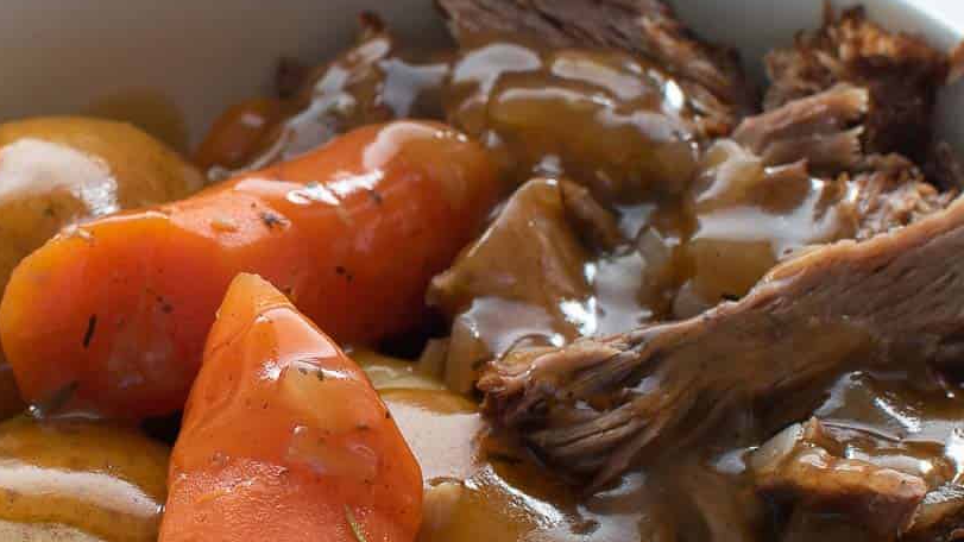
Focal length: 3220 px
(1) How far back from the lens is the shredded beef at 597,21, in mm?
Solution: 467mm.
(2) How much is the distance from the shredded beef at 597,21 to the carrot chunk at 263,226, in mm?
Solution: 66mm.
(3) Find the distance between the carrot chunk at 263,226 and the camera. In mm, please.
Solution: 434mm.
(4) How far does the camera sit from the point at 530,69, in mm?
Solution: 461mm.
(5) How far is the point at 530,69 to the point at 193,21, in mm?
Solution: 59mm.
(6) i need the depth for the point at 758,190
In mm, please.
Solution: 439mm.
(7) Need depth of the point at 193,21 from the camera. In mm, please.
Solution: 493mm.
